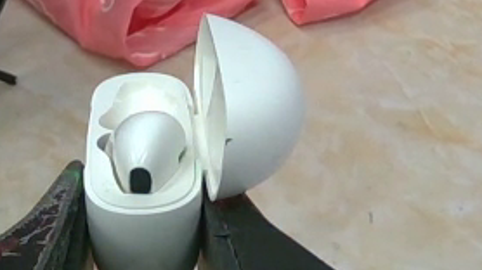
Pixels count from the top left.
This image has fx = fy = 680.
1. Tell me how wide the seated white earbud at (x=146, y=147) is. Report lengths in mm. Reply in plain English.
The physical width of the seated white earbud at (x=146, y=147) comes out to 13 millimetres.
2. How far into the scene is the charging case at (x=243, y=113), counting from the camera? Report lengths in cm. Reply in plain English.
Along the camera's viewing axis, the charging case at (x=243, y=113) is 10.8 centimetres out.
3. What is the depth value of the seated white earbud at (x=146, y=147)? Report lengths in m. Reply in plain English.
Seen from the camera, the seated white earbud at (x=146, y=147) lies at a depth of 0.114 metres.
